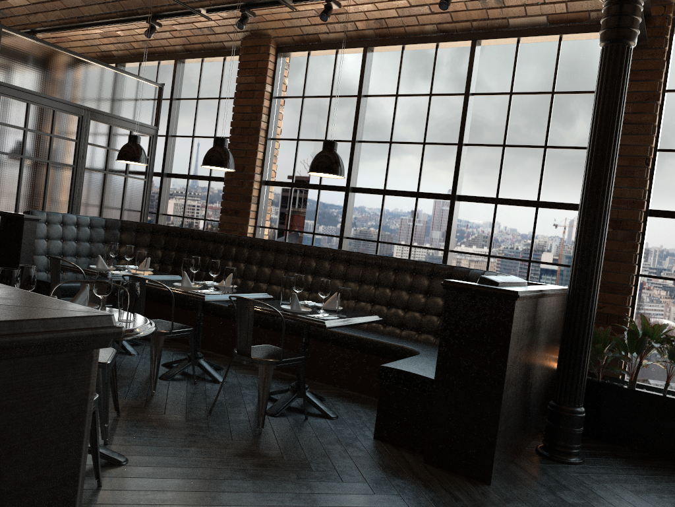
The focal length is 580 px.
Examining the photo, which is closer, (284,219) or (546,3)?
(546,3)

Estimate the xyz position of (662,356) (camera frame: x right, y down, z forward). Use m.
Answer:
(2.65, 0.83, 4.75)

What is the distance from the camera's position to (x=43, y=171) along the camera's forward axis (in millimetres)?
6647

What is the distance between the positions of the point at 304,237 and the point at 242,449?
11.7 ft

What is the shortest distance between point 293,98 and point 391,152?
1525mm

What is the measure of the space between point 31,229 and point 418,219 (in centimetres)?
400

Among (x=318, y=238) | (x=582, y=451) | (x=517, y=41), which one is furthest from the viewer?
(x=318, y=238)

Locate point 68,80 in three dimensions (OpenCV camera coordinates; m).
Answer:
(-3.11, -2.01, 6.78)

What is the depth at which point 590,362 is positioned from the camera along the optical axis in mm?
4999

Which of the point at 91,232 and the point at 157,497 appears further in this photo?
the point at 91,232

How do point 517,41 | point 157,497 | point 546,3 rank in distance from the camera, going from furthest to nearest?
point 517,41 → point 546,3 → point 157,497

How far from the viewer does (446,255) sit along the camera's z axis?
5.83 metres

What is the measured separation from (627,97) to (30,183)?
20.1ft

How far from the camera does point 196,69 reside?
25.7ft

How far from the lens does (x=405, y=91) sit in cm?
623

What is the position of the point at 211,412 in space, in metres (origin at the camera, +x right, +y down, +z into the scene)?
(-0.88, 1.11, 4.11)

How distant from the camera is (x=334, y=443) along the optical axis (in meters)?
3.79

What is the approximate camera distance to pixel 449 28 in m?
5.87

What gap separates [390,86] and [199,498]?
15.6ft

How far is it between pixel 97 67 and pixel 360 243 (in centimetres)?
387

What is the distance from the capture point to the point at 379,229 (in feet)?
20.7

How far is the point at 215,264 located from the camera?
4933 millimetres

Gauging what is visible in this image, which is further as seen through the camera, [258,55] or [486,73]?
[258,55]
